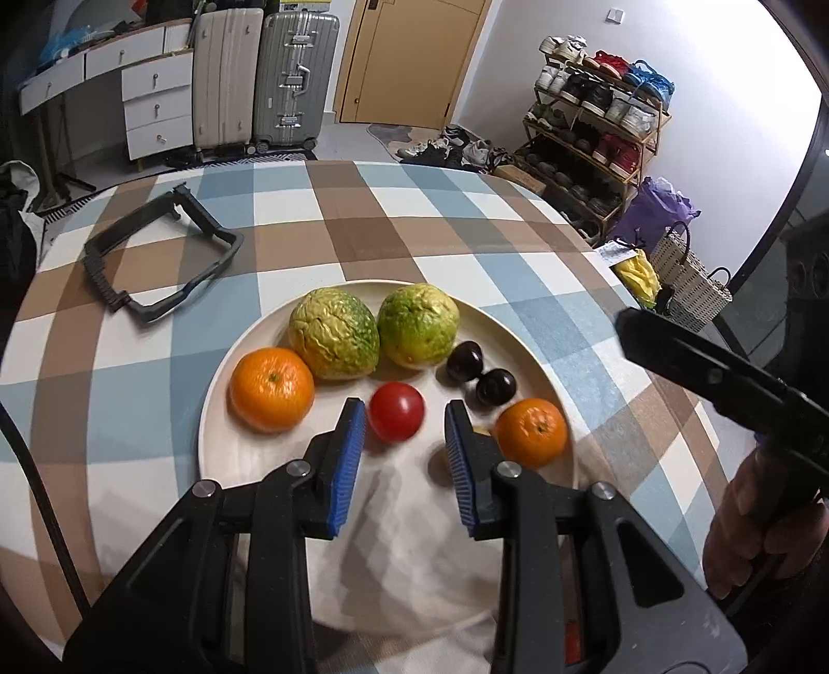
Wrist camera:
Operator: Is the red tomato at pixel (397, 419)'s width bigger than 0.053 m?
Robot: No.
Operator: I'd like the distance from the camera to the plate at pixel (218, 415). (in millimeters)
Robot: 127 mm.
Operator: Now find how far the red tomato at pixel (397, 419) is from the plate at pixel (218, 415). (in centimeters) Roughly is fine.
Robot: 9 cm.
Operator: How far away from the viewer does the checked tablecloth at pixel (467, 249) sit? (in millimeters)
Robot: 301 mm.
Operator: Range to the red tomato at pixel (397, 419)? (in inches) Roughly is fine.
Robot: 6 in.
